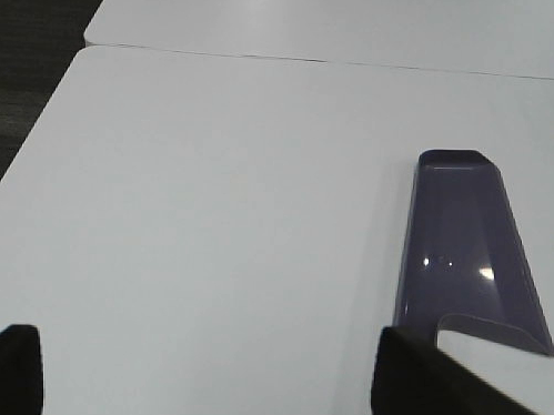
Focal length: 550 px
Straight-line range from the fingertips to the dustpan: three hundred ninety-three millimetres.
